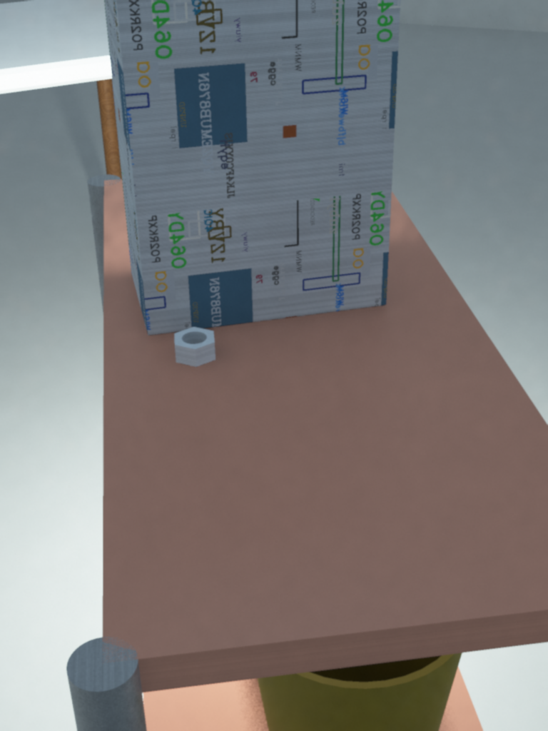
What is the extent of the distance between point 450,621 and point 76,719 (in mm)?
107

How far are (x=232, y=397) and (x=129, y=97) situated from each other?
11.9 cm

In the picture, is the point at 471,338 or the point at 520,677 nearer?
the point at 471,338

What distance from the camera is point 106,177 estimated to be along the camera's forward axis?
588mm

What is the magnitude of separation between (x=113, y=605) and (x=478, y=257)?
5.352 feet

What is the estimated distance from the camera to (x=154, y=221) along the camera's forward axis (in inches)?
15.69

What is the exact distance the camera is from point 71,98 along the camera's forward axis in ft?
9.04

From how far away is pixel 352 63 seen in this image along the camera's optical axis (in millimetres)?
385

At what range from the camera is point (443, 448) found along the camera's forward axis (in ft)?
1.16

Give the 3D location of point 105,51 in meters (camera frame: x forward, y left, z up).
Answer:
(1.337, 0.224, 0.419)

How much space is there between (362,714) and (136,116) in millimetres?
239

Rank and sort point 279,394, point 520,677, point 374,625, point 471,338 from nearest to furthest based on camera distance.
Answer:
point 374,625 → point 279,394 → point 471,338 → point 520,677

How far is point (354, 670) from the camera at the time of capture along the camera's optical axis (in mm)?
468

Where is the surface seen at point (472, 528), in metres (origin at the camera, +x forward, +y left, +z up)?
(0.316, -0.062, -0.051)

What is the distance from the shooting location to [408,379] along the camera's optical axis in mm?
392

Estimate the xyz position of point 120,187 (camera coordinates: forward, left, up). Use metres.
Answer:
(0.574, 0.088, 0.102)

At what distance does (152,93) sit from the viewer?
37.3cm

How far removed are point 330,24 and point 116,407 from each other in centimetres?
16.5

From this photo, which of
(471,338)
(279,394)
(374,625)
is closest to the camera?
(374,625)

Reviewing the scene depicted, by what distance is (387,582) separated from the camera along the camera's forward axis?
0.30 metres

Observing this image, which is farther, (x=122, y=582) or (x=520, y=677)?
(x=520, y=677)

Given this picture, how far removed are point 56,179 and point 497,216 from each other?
0.96 metres
